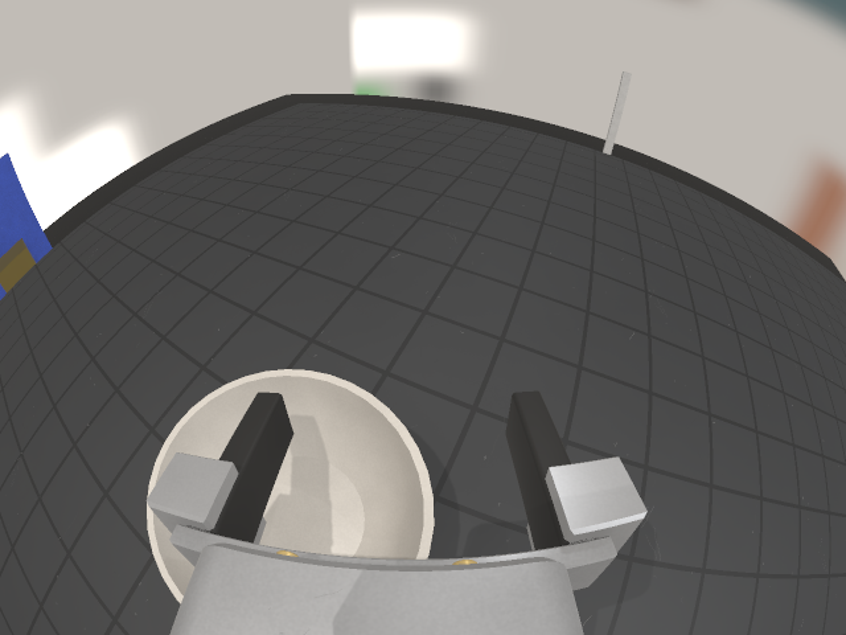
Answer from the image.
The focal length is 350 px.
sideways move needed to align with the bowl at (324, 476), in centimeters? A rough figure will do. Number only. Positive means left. 3
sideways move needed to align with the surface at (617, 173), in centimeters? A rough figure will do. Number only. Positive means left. -26
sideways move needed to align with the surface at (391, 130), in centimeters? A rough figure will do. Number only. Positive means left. 3
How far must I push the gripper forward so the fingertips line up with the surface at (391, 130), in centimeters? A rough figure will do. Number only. 40
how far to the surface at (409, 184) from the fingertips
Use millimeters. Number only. 241
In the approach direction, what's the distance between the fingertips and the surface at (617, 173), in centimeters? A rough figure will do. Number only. 32
